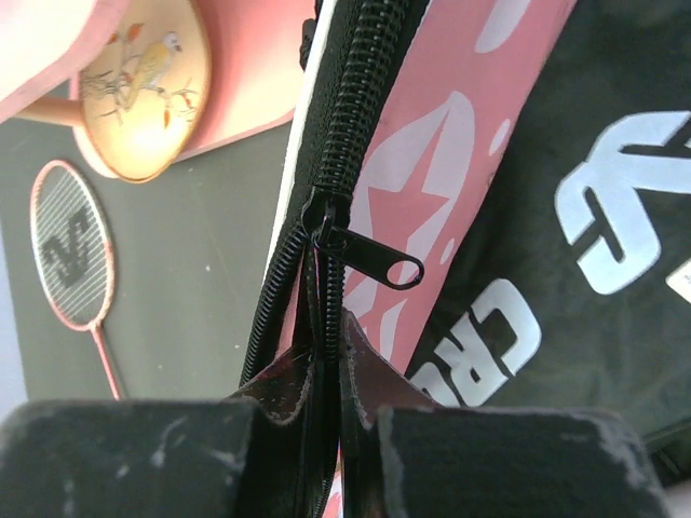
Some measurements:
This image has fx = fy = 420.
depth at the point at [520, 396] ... 27 cm.
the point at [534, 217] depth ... 27 cm.
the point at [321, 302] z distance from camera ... 11 cm.
